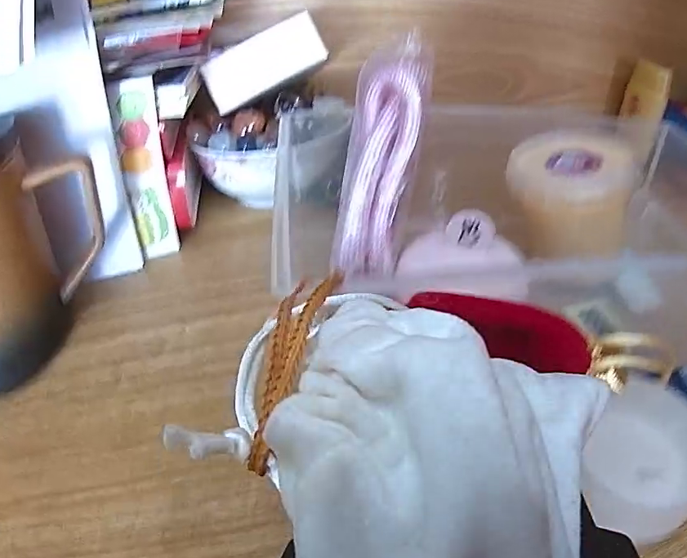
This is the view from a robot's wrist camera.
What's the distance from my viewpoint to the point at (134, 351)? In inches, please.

Approximately 9.3 inches

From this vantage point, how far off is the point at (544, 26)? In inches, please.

Approximately 14.2 inches

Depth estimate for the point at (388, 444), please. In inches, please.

Approximately 2.8 inches

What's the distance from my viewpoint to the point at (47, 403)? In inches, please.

Approximately 8.3 inches

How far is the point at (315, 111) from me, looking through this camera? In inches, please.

Approximately 10.8 inches

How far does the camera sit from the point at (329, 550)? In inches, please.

Approximately 2.5 inches

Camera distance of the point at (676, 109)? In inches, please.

Approximately 14.4 inches

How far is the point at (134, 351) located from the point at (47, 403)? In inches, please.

Approximately 2.1 inches

